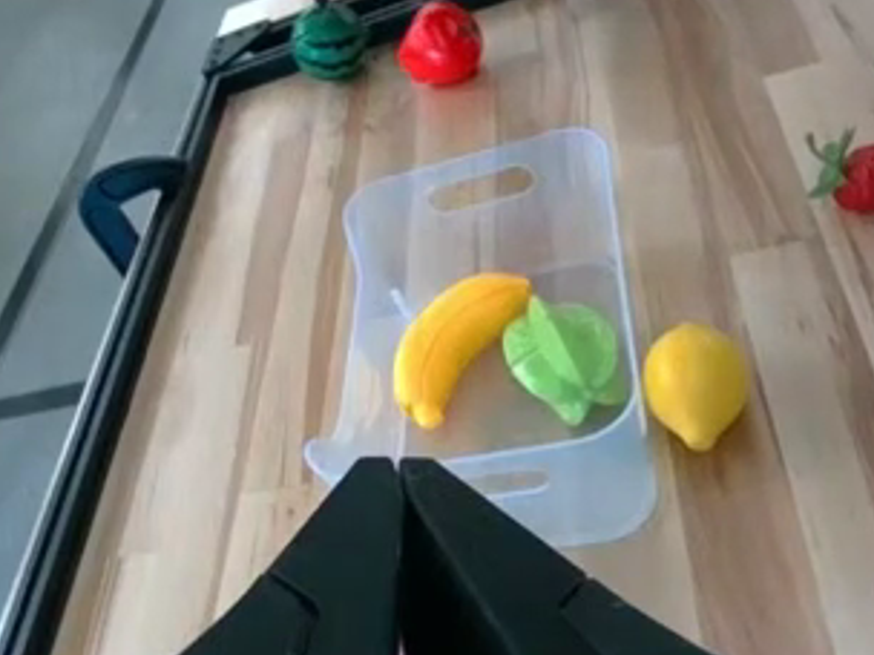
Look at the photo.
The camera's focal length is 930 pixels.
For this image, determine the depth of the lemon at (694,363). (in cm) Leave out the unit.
39.7

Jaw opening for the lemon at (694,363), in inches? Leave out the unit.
1.8

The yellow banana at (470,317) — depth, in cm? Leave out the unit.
46.6

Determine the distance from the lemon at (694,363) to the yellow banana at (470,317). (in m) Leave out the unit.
0.112

